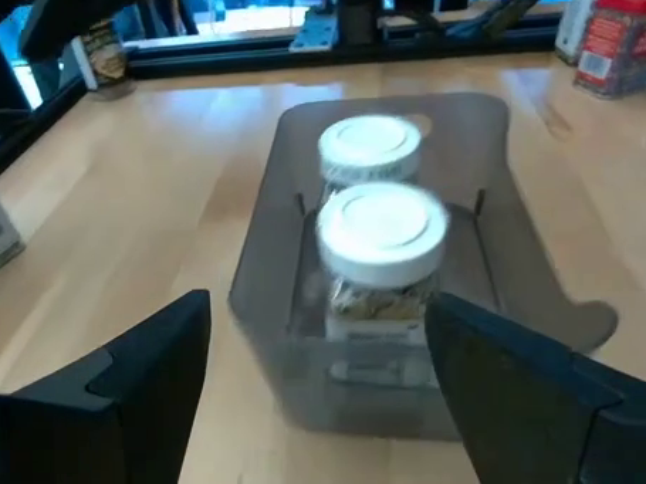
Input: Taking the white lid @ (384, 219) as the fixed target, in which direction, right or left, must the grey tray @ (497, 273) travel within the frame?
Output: left
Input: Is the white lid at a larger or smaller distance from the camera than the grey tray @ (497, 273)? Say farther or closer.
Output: closer
